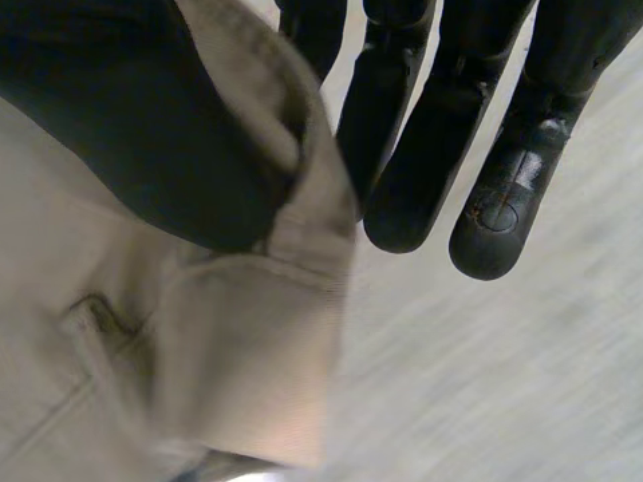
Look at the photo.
[request] Please tell me the depth of the spot at pixel (560,309) as seen from the camera. Report lengths in millimeters.
[reply] 551 mm
[request] How far back from the lens is the spot at pixel (556,358) (millimeters)?
[reply] 543 mm
[request] What is the true 3D distance from the spot at pixel (480,461) to the spot at pixel (602,425) (millimeters)?
[reply] 127 mm
